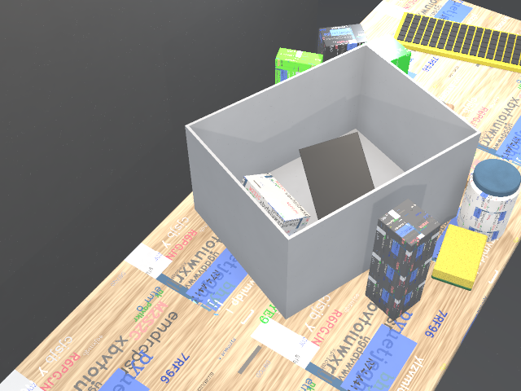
Operator: How far back from the lens is the jar located at x=490, y=198?
Robot: About 1.26 m from the camera.
Operator: How far back from the lens is the spot at x=456, y=139?
Robot: About 1.28 m from the camera.
Operator: How far back from the lens is the sponge located at x=459, y=257?
Robot: About 1.29 m from the camera.
Operator: How far back from the lens is the spot at x=38, y=84?
Robot: About 1.33 m from the camera.
Operator: How far back from the lens is the box located at x=401, y=258?
Robot: About 1.12 m from the camera.
Operator: How far back from the lens is the spot at x=367, y=352?
Robot: About 1.20 m from the camera.
Operator: For the log: distance between the spot at x=313, y=218 and the sponge located at x=459, y=257?
Robot: About 0.28 m, straight-line.
Operator: What is the distance between the camera and the spot at x=374, y=98?
Robot: Depth: 1.44 m.
